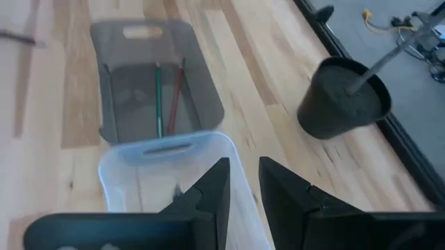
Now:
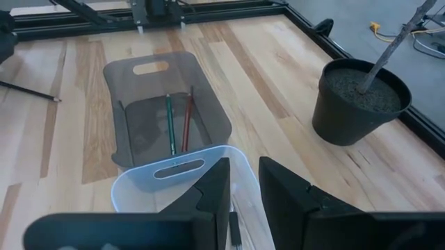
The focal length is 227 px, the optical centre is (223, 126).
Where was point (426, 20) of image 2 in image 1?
[414, 17]
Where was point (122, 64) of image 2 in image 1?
[111, 24]
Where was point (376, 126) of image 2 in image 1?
[354, 126]
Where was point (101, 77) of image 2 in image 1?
[84, 33]
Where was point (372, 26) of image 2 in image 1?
[364, 13]
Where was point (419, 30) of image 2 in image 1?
[405, 26]
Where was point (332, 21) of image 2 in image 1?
[332, 8]
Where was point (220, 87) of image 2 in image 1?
[213, 63]
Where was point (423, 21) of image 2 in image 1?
[411, 18]
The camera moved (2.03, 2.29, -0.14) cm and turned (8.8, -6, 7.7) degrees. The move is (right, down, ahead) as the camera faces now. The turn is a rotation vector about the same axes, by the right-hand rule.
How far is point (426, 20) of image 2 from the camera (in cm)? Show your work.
In image 1: (414, 17)
Lens distortion: small
Corrected for the turn = (414, 17) rotated by (-8.8, 6, -7.7) degrees = (427, 23)
Disparity in y = 23 - 20 = 3 px, too small to triangulate
Estimated depth ≈ 261.8 cm
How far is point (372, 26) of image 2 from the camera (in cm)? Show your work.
In image 1: (364, 13)
Lens distortion: small
Corrected for the turn = (364, 13) rotated by (-8.8, 6, -7.7) degrees = (373, 29)
Disparity in y = 29 - 26 = 3 px, too small to triangulate
Estimated depth ≈ 262.6 cm
